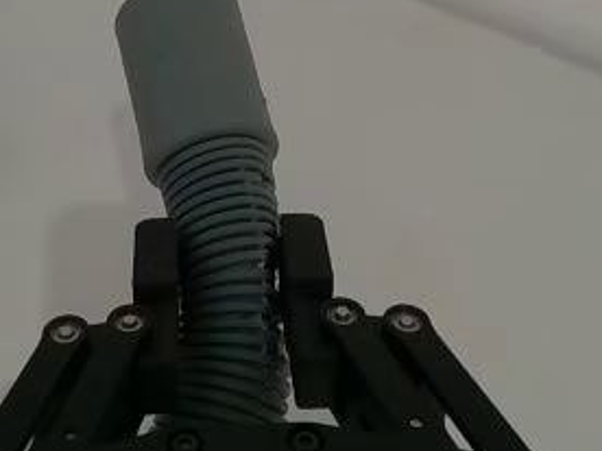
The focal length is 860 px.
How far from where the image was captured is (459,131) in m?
0.288

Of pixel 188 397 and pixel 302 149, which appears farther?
pixel 302 149

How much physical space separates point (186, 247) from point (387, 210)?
0.112m

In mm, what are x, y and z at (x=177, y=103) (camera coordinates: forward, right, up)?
(170, -25, 25)

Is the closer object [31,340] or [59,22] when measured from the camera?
[31,340]

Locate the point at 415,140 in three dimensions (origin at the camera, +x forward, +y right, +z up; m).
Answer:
(0.282, 0.036, 0.028)

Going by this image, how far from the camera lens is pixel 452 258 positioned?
26.1 centimetres

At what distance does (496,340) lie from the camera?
9.81 inches

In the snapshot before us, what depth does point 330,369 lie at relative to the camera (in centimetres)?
15.3

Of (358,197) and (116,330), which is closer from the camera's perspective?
(116,330)

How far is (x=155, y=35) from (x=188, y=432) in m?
0.087

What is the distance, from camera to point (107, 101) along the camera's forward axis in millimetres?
273

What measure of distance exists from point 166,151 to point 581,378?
0.459ft

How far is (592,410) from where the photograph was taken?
242 mm

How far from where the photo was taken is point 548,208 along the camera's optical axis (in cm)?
27.6

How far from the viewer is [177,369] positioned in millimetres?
150

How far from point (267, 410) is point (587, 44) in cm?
23.7

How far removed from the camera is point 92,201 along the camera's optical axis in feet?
0.826

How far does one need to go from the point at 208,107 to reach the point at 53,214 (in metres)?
0.097

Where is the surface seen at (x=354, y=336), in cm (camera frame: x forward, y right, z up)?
(15.2, 0.9, -1.9)

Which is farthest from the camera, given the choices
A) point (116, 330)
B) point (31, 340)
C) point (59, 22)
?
point (59, 22)

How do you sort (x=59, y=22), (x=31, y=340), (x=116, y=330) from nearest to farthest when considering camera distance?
(x=116, y=330) → (x=31, y=340) → (x=59, y=22)

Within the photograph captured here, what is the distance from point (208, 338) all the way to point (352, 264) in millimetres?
99
